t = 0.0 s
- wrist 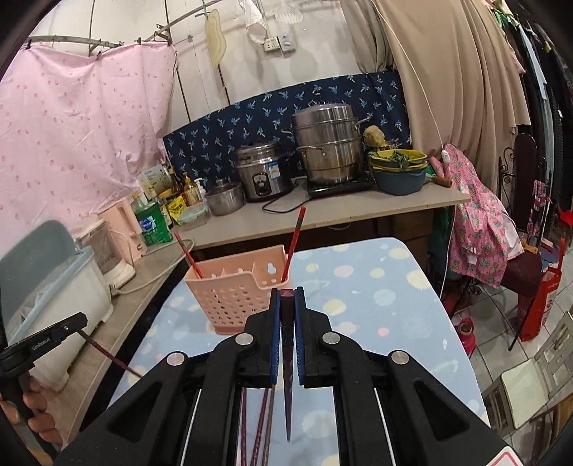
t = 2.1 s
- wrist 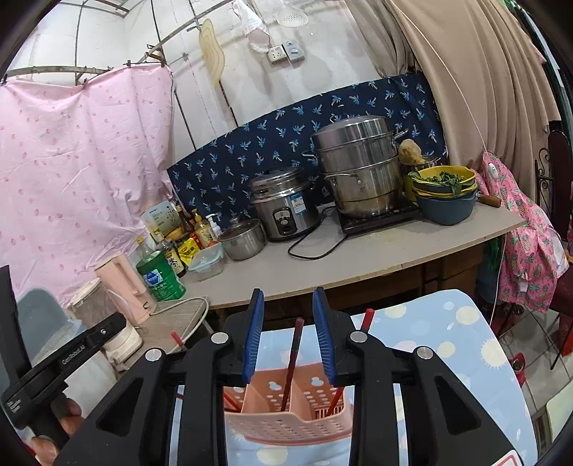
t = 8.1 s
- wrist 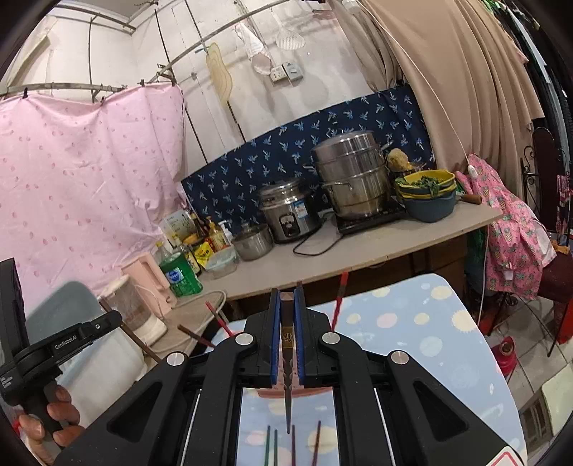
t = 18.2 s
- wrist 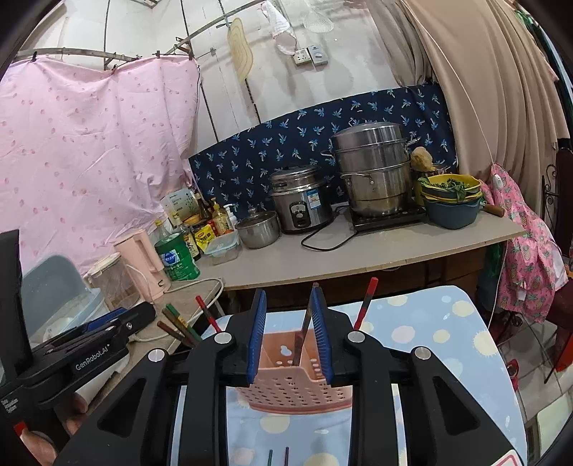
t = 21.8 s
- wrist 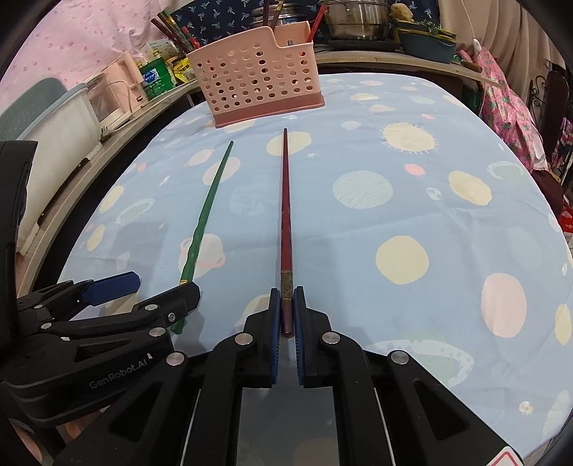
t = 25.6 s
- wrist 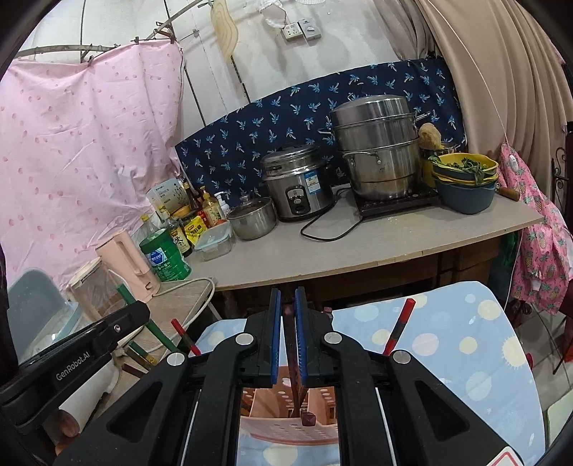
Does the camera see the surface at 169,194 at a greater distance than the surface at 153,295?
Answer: yes
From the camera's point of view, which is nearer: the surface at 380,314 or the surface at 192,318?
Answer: The surface at 380,314 is closer to the camera.
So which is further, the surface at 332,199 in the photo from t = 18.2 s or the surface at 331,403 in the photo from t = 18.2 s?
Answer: The surface at 332,199 in the photo from t = 18.2 s is the more distant one.
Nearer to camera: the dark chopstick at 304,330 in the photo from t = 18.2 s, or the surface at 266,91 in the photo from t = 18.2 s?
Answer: The nearer one is the dark chopstick at 304,330 in the photo from t = 18.2 s.
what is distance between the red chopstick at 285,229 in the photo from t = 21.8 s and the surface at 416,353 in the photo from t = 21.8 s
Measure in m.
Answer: I get 0.116 meters.
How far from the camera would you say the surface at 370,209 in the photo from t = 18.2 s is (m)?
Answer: Close to 0.743 meters.
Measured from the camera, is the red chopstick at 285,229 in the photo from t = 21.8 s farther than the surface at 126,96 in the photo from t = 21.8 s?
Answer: no
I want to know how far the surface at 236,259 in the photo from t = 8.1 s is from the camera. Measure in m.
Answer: I'd estimate 1.010 meters.
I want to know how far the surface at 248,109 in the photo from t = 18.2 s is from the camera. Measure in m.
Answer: I'd estimate 1.079 meters.
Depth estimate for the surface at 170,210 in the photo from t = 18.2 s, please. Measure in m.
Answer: Estimated at 1.037 meters.
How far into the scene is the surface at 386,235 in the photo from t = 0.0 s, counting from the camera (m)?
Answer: 0.841 meters from the camera.
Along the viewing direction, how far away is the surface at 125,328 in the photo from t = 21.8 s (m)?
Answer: Somewhere near 0.072 meters.
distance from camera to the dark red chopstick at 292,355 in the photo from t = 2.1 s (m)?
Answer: 0.221 meters or so.
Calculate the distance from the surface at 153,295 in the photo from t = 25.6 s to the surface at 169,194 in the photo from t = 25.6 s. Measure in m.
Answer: Looks like 0.579 meters.
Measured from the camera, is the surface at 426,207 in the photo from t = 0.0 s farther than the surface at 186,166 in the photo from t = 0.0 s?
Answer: no
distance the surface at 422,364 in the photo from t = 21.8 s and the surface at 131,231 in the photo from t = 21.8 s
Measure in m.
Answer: ~0.294 meters
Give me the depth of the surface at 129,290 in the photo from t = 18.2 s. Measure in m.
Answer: Around 0.596 meters.
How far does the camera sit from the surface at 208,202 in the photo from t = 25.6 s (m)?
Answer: It's about 0.973 meters away.
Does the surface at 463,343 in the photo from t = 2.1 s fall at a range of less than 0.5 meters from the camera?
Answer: yes
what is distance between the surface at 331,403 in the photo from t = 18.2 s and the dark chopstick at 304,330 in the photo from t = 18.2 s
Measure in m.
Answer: They're about 0.139 meters apart.
